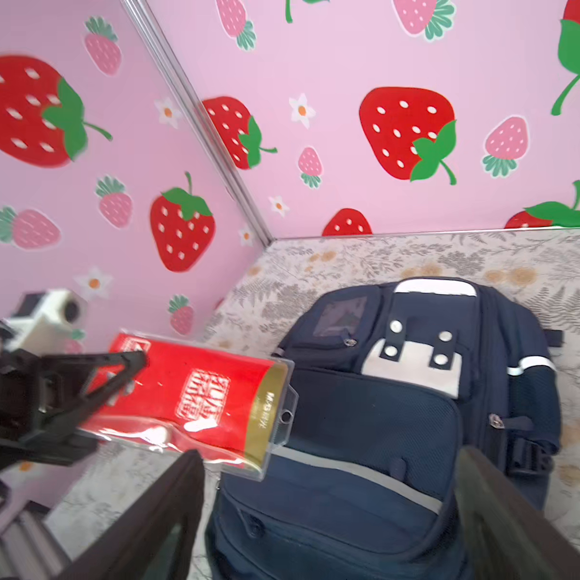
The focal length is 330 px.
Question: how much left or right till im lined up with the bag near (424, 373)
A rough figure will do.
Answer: Right: 109 mm

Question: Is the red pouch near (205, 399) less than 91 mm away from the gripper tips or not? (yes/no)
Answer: No

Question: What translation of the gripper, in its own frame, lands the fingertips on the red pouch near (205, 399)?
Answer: Left: 98 mm, down: 109 mm, forward: 132 mm

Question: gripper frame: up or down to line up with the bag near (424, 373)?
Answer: Down

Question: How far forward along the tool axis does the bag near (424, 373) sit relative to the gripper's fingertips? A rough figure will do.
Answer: Approx. 220 mm

